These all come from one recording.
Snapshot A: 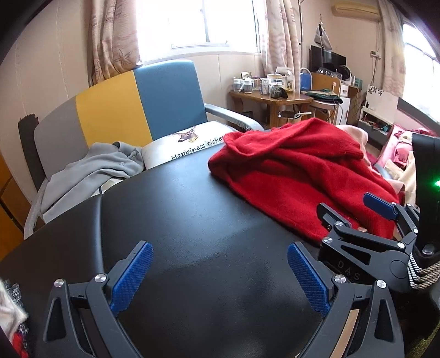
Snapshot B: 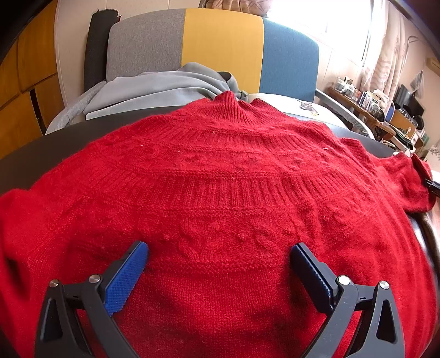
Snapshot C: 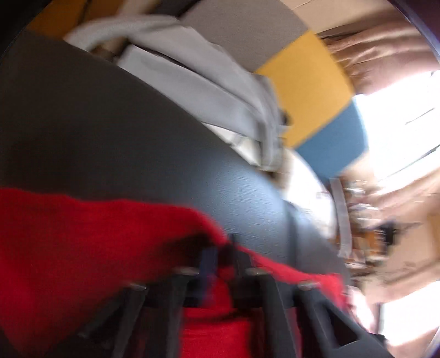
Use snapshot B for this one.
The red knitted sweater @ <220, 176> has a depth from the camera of 14 cm.
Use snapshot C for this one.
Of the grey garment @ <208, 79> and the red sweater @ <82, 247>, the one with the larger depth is the grey garment.
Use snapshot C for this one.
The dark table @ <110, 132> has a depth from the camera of 12 cm.
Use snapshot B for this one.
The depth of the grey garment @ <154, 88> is 45 cm.
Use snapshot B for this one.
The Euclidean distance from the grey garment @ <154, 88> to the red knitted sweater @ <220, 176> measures 50 cm.
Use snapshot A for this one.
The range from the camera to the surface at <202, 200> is 37 cm.
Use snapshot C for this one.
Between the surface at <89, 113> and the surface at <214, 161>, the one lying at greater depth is the surface at <214, 161>.
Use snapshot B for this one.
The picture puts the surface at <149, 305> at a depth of 8 cm.
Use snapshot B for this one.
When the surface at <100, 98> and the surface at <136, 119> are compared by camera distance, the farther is the surface at <100, 98>.
